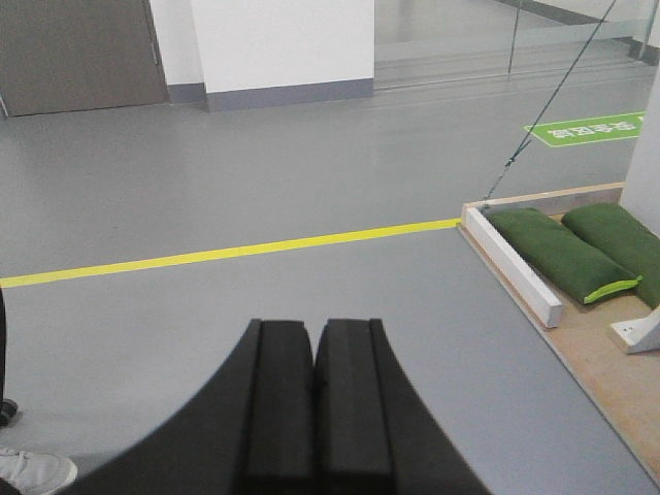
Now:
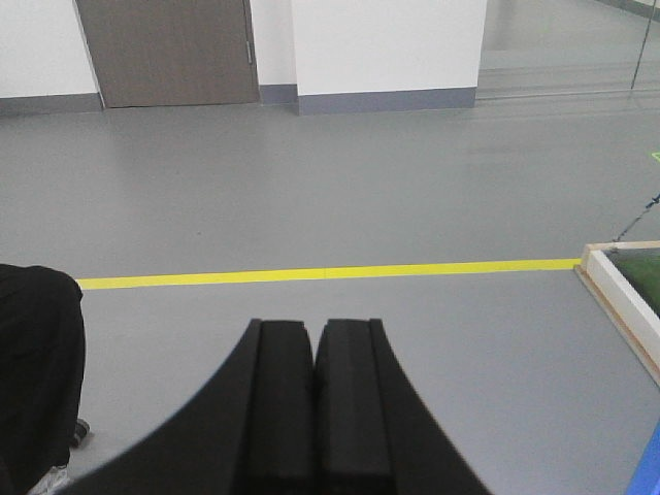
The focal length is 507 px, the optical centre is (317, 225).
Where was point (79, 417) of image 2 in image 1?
[6, 397]
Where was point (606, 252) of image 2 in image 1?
[480, 208]
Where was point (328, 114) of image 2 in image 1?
[238, 110]
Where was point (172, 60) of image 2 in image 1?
[76, 64]
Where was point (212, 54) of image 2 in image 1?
[117, 57]
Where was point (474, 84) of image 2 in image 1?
[371, 75]
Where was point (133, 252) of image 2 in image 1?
[48, 250]
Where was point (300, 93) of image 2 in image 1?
[209, 91]
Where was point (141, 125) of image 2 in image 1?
[48, 131]
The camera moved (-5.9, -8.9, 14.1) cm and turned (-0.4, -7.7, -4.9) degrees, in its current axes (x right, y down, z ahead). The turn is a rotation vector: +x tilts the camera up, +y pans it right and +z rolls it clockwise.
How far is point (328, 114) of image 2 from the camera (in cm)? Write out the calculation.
In image 1: (238, 110)
Lens distortion: small
With the camera's turn undone = (238, 110) rotated by (0.4, 7.7, 4.9) degrees = (317, 104)
Parallax in x = 317 - 328 = -11 px
Pixels from centre = 317 - 317 = 0 px
Depth = (focal length * move right - pixels from centre * move ahead) / parallax = (507 * (-5.9) - 0 * 14.1) / (-11) = (-2991.3 - 0) / (-11) = -2991.3 / (-11) = 271.9 cm
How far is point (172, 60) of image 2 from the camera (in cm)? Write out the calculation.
In image 1: (76, 64)
Lens distortion: small
With the camera's turn undone = (76, 64) rotated by (0.4, 7.7, 4.9) degrees = (168, 52)
Parallax in y = 52 - 60 = -8 px, too small to triangulate
Estimated depth ~ 286.8 cm
